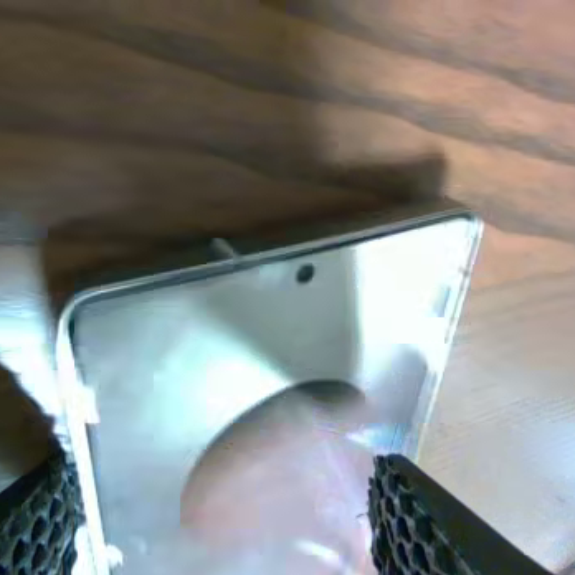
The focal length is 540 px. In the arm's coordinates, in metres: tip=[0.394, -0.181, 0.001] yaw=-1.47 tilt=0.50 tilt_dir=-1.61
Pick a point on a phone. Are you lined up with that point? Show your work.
Phone: at (251, 356)
Where the gripper would land: (197, 476)
Gap right in the image ≈ 0.010 m
Gap up in the image ≈ 0.025 m
Image right, in the arm's axes = (cos(yaw), sin(yaw)) = (cos(-1.47), sin(-1.47)) = (0.101, -0.995)
Image up, in the arm's axes = (-sin(yaw), cos(yaw)) = (0.995, 0.101)
Move = gap right * image right + gap up * image up = 0.010 * (0.101, -0.995) + 0.025 * (0.995, 0.101) = (0.026, -0.007) m
Target = tip + move = (0.394, -0.181) + (0.026, -0.007) = (0.420, -0.188) m
Length of the move = sqrt(0.026^2 + (-0.007)^2) = 0.027 m
Lined up (within 0.02 m)? 0.027 >= 0.02, so no
